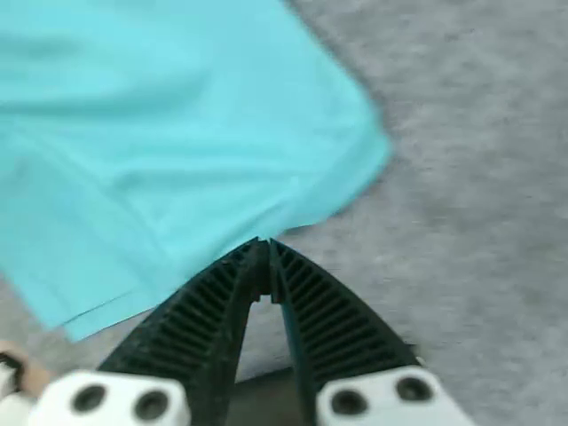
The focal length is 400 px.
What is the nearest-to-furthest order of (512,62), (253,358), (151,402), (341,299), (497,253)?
(151,402), (341,299), (512,62), (497,253), (253,358)

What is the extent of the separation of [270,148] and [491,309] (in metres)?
0.17

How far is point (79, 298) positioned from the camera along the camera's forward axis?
23.3cm

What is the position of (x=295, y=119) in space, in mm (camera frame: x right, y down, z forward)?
(8, -42, 195)

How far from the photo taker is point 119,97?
0.19 m

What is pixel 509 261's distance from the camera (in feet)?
0.76

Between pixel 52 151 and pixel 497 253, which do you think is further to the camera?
pixel 497 253

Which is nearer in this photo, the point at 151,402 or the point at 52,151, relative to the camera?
the point at 151,402

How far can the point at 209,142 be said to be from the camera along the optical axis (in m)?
0.20

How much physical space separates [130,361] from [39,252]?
16.8 centimetres

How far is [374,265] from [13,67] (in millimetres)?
204

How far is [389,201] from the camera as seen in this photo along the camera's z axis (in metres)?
0.21

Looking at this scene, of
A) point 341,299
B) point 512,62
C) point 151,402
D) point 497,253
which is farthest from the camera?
point 497,253

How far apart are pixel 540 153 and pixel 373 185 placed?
85mm

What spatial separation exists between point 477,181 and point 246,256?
146 mm

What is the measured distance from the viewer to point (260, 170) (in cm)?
20.4

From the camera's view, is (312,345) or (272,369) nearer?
(312,345)

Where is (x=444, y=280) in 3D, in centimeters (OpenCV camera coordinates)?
(9.6, 4.3, 23.4)

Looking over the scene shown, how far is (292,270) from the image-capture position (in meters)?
0.12

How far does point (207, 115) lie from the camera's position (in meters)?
0.19

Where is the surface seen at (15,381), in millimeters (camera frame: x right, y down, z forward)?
(-167, 111, 255)

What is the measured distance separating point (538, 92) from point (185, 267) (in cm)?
20.0

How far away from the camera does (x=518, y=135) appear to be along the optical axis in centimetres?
20.1
